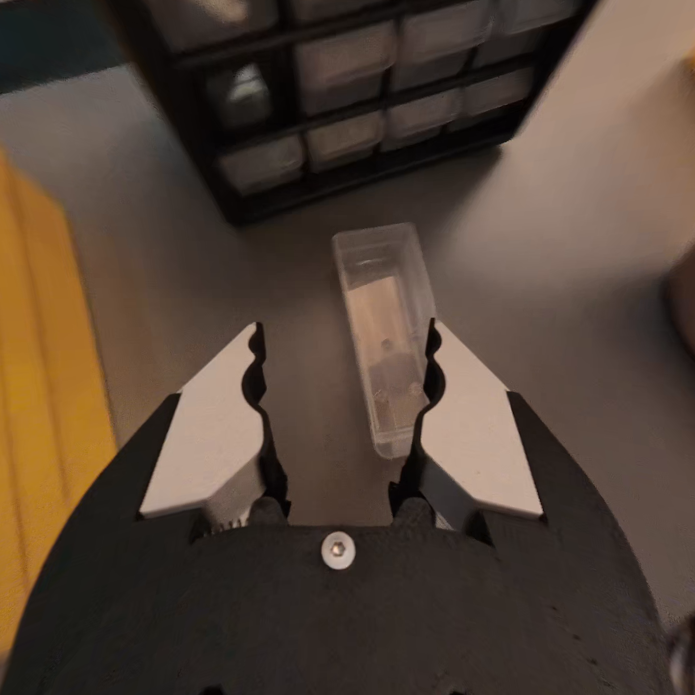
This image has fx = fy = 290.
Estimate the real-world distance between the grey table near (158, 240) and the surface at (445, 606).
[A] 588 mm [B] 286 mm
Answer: B
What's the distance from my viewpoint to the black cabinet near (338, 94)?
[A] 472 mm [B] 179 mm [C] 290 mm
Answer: B
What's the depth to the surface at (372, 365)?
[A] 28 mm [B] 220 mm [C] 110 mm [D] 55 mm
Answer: B
